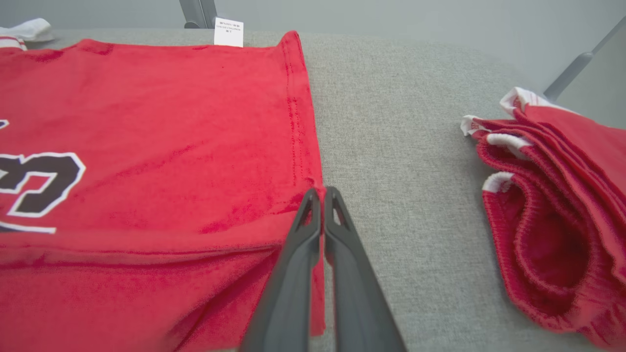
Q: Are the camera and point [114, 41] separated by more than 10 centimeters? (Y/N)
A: Y.
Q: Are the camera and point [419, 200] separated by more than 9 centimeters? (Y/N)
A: Y.
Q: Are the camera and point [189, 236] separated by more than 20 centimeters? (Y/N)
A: N.
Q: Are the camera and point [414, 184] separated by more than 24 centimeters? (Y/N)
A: N.
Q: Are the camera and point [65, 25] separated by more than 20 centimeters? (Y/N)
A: Y.
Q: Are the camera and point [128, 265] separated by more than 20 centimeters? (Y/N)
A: N.
